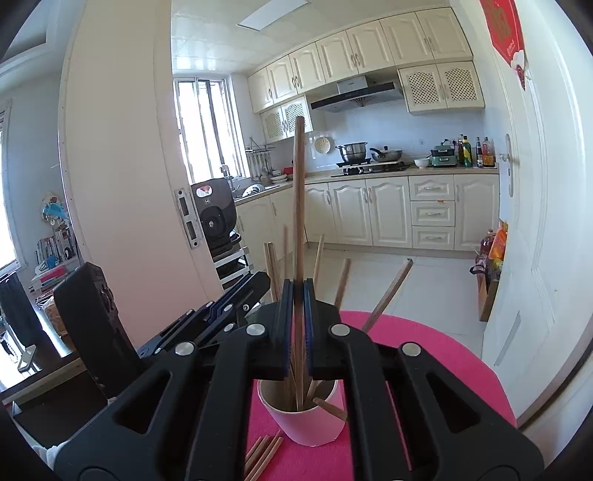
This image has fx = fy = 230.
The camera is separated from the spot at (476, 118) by 1351 millimeters.
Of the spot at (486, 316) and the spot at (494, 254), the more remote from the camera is the spot at (494, 254).
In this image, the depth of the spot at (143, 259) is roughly 373 millimeters.
